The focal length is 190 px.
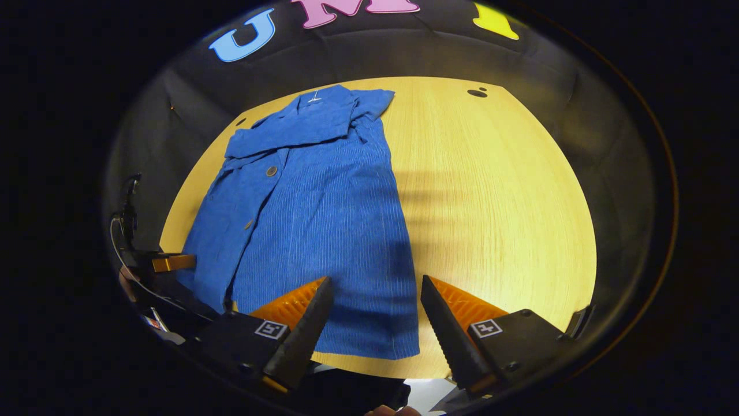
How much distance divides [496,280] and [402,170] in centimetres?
18.5

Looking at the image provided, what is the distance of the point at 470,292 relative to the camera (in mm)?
144

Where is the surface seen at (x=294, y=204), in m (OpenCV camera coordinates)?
(-0.097, -0.014, 0.215)

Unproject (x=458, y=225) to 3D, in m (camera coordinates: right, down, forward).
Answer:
(0.092, 0.014, 0.179)

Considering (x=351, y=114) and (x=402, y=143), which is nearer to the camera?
(x=402, y=143)

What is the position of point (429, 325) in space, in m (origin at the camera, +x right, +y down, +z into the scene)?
(0.054, 0.117, 0.136)

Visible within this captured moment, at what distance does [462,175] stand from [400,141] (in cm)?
11.3

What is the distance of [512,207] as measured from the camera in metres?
0.17

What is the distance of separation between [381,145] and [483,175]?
5.85 inches

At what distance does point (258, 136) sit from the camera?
1.016 ft

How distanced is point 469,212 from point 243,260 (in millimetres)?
277

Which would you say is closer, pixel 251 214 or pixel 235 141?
pixel 251 214

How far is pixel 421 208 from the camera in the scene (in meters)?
0.20

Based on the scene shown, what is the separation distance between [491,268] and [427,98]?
41.3cm

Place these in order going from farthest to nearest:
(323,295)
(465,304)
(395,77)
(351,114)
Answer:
1. (395,77)
2. (351,114)
3. (323,295)
4. (465,304)

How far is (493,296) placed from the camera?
0.443ft

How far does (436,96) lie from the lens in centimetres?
33.8

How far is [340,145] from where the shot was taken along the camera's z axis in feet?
0.86

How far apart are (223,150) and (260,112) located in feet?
0.82

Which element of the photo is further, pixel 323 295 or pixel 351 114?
pixel 351 114

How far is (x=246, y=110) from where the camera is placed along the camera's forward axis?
22.65 inches

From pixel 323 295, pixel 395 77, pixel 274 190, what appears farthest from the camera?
pixel 395 77

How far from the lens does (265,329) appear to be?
0.06m
